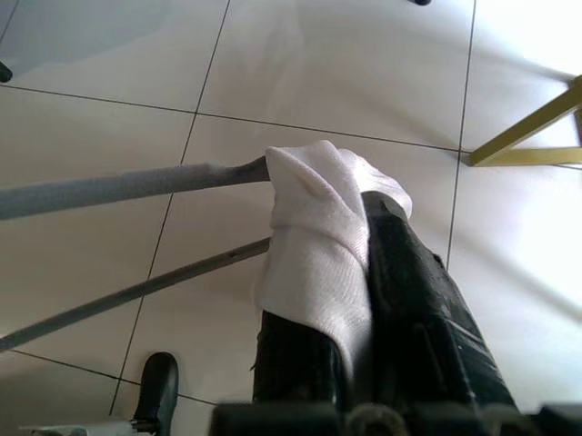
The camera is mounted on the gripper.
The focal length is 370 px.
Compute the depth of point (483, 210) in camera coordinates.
71.8 cm or so.
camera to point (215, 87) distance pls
Its depth is about 84.2 cm.
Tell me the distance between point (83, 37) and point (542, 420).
Straight line: 110.3 cm.
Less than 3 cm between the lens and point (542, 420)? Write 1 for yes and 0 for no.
0
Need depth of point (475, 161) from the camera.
I'd say 70.6 cm.
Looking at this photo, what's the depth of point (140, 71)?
Roughly 86.3 cm.
